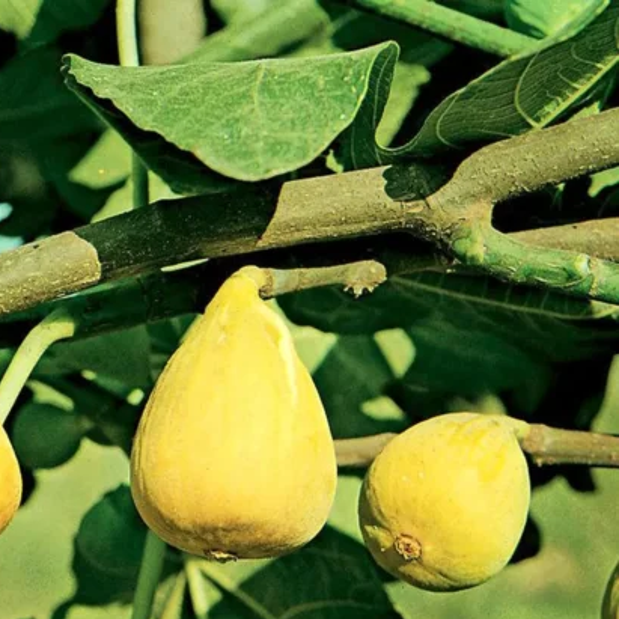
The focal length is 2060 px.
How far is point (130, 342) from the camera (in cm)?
71.1
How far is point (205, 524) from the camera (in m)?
0.527
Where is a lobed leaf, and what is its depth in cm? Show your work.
Location: (229, 112)
Edges: (103, 118), (359, 106)
Size in the image = √((359 - 103)² + (118 - 106)²) = 256 px
Actual size ≈ 6.4 cm
Distance = focal length · actual size / size in the image = 2060 · 6.4 / 256 = 51.5 cm
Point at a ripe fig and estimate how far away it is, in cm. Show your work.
Location: (235, 437)
Edges: (232, 558), (238, 271)
Size in the image = √((238 - 232)² + (558 - 271)²) = 287 px
Actual size ≈ 7.3 cm
Distance = focal length · actual size / size in the image = 2060 · 7.3 / 287 = 52.4 cm
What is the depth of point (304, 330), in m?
0.733
